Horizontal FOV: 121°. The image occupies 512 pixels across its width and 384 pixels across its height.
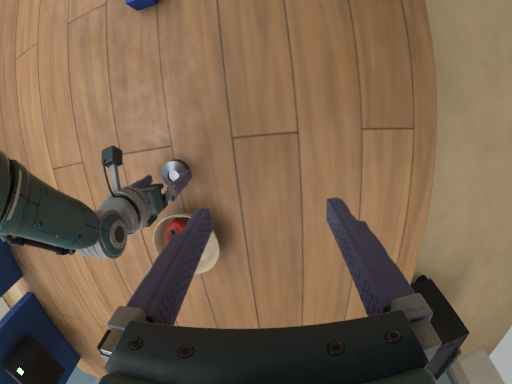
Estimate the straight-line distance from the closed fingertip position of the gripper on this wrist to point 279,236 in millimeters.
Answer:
381

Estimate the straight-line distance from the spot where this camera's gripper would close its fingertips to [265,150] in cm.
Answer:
31.9

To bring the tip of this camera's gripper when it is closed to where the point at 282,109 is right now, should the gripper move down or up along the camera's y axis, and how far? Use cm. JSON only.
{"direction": "up", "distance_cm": 17.3}

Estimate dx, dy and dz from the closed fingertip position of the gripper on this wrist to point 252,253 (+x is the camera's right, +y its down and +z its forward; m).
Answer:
(-0.017, 0.128, 0.388)

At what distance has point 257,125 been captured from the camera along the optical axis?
0.455 m

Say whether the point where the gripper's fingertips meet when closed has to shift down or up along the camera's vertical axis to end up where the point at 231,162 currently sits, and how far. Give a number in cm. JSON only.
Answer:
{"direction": "up", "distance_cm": 7.5}

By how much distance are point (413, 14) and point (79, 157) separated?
850mm

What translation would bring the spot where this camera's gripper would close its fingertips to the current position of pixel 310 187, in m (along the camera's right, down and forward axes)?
(0.104, -0.025, 0.326)

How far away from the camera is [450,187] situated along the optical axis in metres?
1.296

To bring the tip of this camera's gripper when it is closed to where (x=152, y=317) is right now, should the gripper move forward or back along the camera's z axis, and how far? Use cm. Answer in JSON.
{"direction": "back", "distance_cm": 9.3}

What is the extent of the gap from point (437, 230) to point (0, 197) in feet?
6.590

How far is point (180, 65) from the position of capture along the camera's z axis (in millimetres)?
418

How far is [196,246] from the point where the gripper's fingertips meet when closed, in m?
0.057

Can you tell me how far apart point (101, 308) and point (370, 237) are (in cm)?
93.5

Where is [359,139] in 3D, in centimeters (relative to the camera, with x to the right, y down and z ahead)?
(20.9, -10.6, 45.2)

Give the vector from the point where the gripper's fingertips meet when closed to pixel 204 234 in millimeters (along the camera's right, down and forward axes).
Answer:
(-41, 12, -17)

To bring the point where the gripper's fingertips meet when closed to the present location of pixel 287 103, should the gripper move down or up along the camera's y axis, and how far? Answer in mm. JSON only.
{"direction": "up", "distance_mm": 184}

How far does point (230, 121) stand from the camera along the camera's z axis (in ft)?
1.491

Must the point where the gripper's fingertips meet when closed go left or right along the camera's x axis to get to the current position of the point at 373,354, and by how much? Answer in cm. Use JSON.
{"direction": "right", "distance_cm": 1.9}

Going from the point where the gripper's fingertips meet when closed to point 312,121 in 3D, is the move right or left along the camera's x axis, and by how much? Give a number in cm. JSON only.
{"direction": "right", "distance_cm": 10.0}
